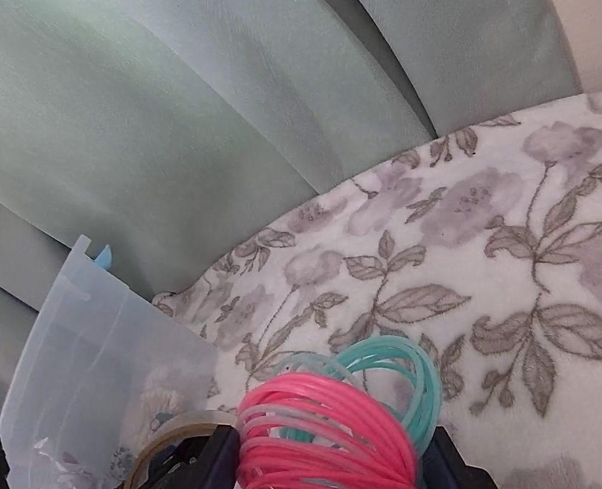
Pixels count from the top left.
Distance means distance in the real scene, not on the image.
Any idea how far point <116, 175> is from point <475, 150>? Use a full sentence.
Between point <116, 175> and point <475, 150>, the distance is 30.1 centimeters.
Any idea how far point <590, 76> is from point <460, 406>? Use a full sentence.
Between point <590, 76> and point <460, 406>, the distance is 27.4 centimeters.
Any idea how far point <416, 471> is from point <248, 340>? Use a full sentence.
Between point <416, 471> and point <248, 340>, the distance is 23.3 centimeters.
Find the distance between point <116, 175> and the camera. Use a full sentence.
Looking through the camera, point <116, 175> is about 31.2 centimeters away.
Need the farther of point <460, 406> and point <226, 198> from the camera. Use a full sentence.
Of point <460, 406> and point <226, 198>, the one farther from the camera is point <226, 198>.
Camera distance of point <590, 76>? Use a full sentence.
From the viewpoint of this photo, point <590, 76> is 20.9 centimeters away.
